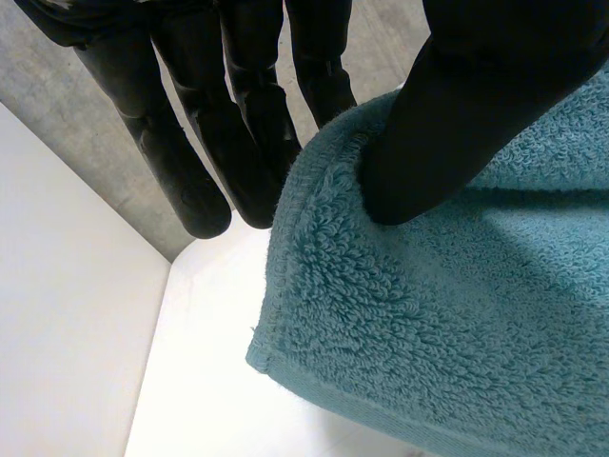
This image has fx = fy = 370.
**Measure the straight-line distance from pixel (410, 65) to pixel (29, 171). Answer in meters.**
0.645 m

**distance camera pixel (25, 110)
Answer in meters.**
0.587 m

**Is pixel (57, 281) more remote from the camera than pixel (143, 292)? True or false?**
False

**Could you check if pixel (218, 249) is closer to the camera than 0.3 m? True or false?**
False

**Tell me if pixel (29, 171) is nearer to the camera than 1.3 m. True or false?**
True

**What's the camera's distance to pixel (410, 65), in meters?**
0.682 m

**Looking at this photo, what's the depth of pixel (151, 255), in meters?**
0.683 m

